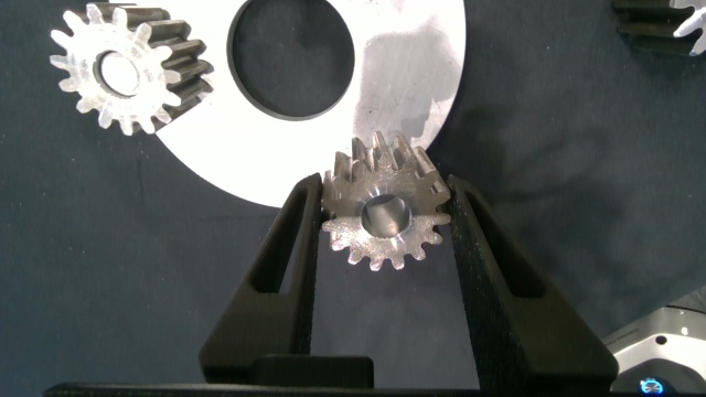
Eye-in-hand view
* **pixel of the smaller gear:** <385, 210>
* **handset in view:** nope
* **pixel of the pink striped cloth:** not found
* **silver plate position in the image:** <408, 76>
